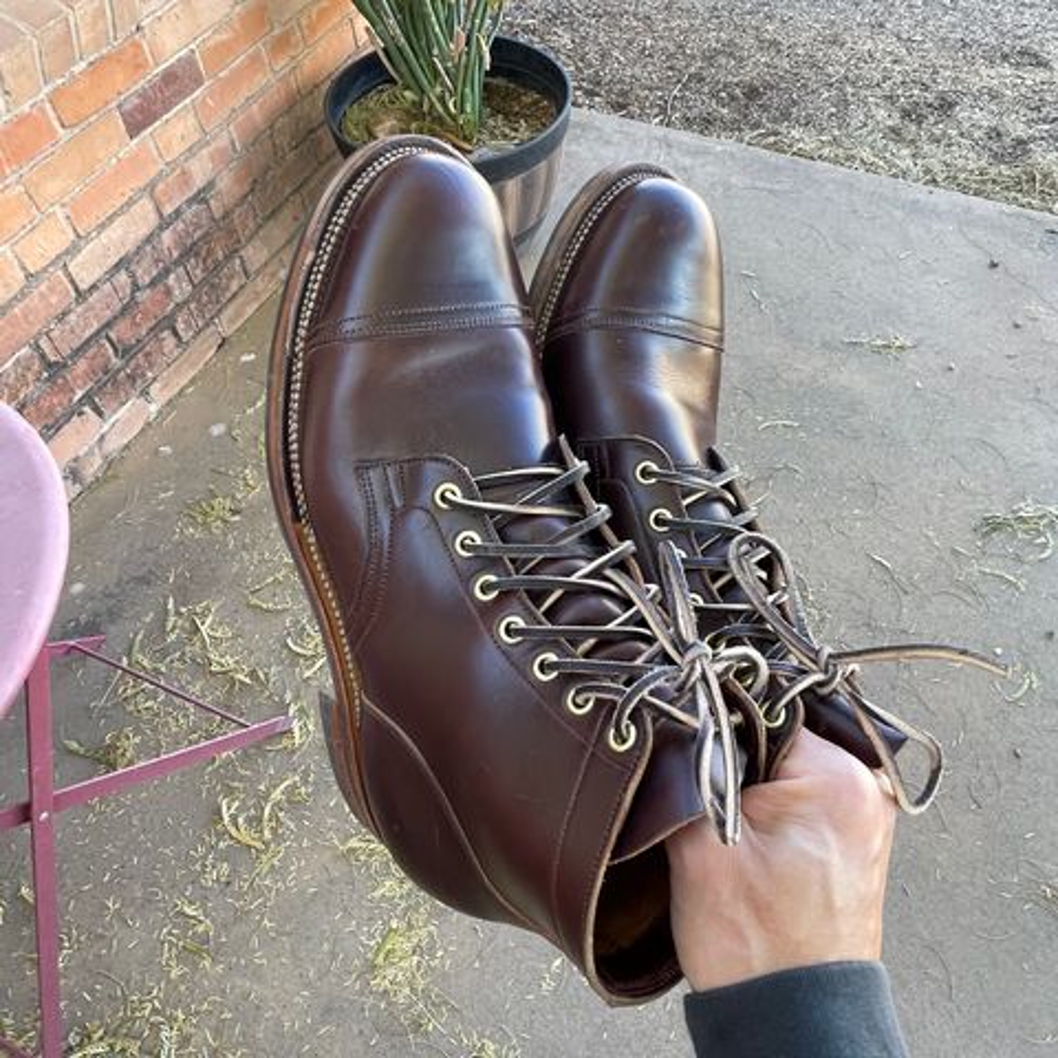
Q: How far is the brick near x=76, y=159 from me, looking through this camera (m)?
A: 2.10 m
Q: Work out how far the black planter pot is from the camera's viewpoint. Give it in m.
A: 2.33 m
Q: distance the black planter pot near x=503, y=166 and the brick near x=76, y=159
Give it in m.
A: 0.60 m
